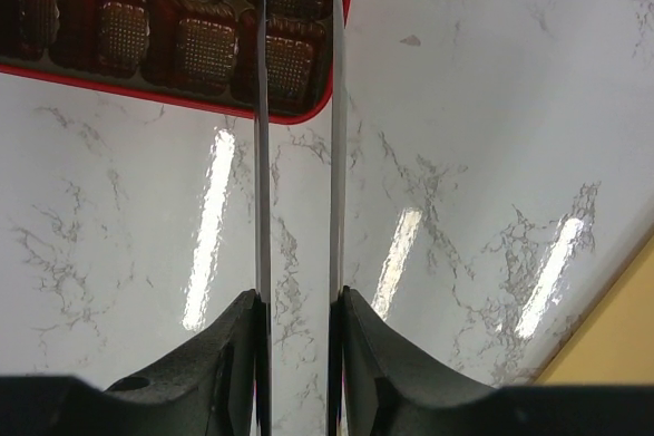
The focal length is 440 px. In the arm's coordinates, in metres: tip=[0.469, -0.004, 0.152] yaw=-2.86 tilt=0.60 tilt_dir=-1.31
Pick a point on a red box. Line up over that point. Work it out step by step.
Red box: pixel (108, 78)
Spot straight below the gripper: (297, 214)
Gap right in the image ≈ -0.089 m
Gap up in the image ≈ 0.079 m
Image right, in the arm's axes = (cos(yaw), sin(yaw)) = (cos(-2.86), sin(-2.86)) = (-0.961, -0.278)
Image up, in the arm's axes = (-sin(yaw), cos(yaw)) = (0.278, -0.961)
Move = gap right × image right + gap up × image up = -0.089 × (-0.961, -0.278) + 0.079 × (0.278, -0.961) = (0.107, -0.051) m
Goal = tip + move = (0.469, -0.004) + (0.107, -0.051) = (0.576, -0.055) m
Distance to move = √(0.107² + (-0.051)²) = 0.119 m
Lined up before the move (within 0.02 m)? 0.119 ≥ 0.02, so no
